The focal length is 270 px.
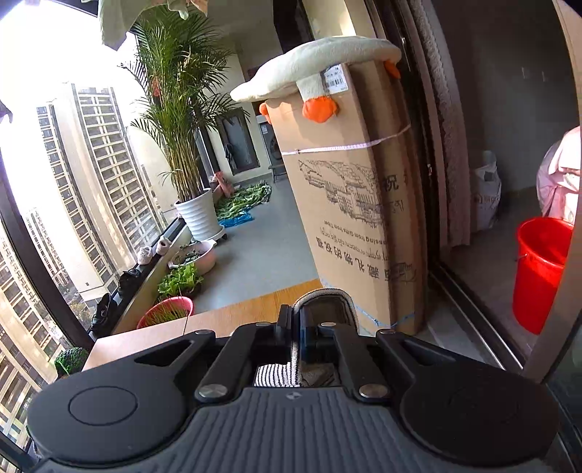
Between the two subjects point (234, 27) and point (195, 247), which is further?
point (234, 27)

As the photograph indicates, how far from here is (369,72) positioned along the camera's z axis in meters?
0.510

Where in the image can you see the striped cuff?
(323, 296)

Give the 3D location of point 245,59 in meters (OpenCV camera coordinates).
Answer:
(-0.695, -2.723, 3.225)

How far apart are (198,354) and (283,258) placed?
1603 millimetres

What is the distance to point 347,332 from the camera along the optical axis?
3.51 inches

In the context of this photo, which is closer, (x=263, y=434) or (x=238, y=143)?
(x=263, y=434)

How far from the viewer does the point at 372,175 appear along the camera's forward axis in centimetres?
61.0

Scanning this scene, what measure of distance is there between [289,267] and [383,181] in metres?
0.998

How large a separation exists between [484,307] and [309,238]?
0.763 m

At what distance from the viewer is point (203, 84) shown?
66.87 inches

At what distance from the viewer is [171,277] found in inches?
61.45

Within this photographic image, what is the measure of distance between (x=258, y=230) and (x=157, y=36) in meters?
1.774

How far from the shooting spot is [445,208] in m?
1.071

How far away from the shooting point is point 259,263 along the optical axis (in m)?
1.706

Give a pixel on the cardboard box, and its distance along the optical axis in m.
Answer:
(349, 203), 0.729 m

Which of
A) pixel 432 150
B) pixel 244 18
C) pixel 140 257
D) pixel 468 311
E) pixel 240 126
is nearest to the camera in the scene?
pixel 468 311

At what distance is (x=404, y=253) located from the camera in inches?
28.64

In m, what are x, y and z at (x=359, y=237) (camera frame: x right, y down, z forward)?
(0.189, -0.027, 0.760)
